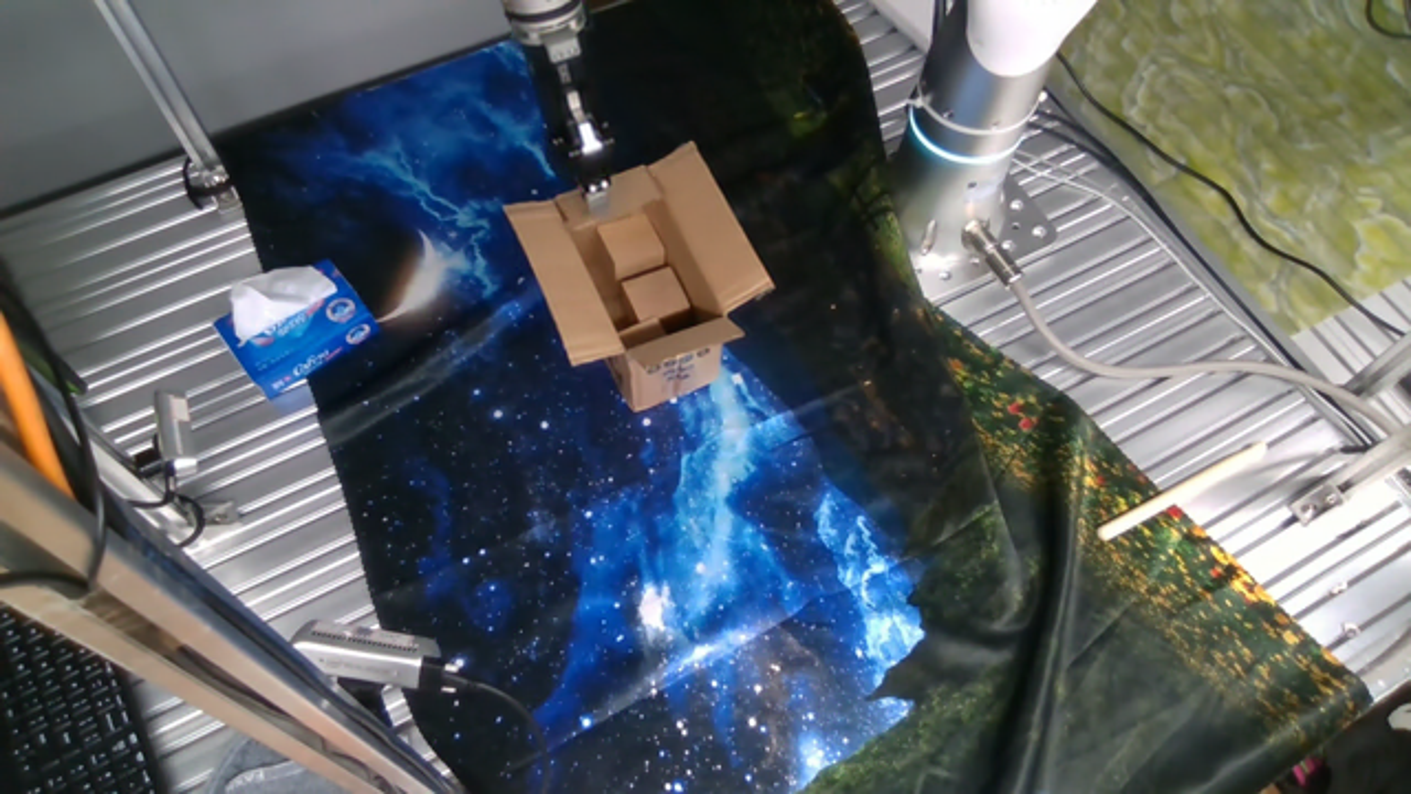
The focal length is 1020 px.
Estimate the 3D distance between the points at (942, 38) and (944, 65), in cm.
2.5
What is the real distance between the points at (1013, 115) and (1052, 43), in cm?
9.7
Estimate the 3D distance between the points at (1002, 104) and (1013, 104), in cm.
1.2
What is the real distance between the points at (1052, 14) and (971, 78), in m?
0.10
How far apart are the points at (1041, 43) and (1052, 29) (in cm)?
1.7
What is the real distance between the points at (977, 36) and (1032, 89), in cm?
10.0
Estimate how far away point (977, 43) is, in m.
0.94
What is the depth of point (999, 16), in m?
0.90
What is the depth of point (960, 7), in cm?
94.3
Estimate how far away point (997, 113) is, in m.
1.01
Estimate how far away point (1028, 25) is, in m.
0.91
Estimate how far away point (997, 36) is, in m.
0.92
